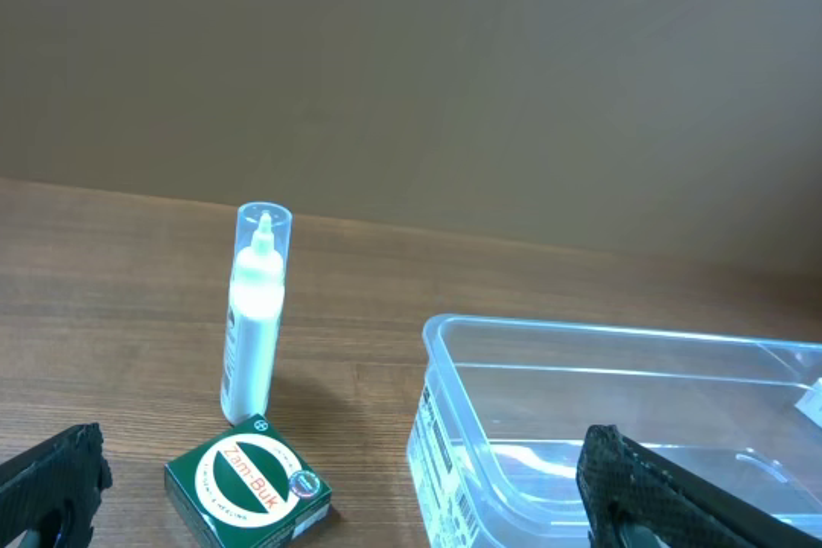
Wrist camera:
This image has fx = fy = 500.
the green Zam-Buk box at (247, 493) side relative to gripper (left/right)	Left
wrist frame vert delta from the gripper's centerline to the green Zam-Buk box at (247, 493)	13.8 cm down
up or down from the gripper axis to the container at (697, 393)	Down
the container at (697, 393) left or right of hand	Right
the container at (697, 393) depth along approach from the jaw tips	20.2 cm
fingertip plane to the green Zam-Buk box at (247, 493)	10.5 cm
